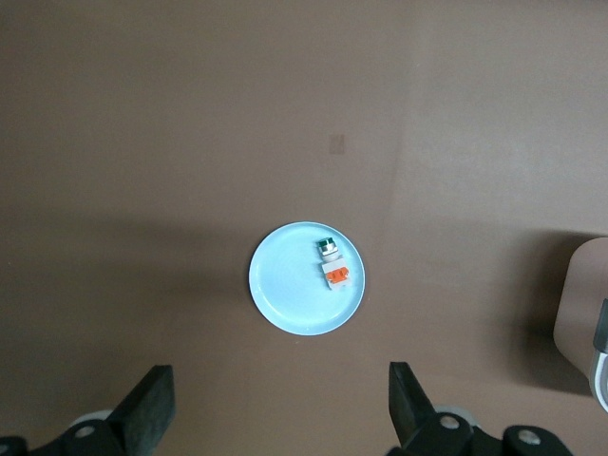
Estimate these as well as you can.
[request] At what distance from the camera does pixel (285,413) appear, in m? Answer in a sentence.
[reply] Along the camera's viewing axis, pixel (285,413) is 0.627 m out.
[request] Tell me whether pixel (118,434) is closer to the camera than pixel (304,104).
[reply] Yes.
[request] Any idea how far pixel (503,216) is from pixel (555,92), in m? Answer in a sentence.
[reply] The distance of pixel (503,216) from pixel (555,92) is about 0.193 m.
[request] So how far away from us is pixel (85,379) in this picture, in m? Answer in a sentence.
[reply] Pixel (85,379) lies at roughly 0.647 m from the camera.
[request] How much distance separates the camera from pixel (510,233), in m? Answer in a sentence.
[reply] Pixel (510,233) lies at roughly 0.566 m from the camera.
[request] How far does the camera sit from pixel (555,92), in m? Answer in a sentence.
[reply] The distance from the camera to pixel (555,92) is 0.537 m.
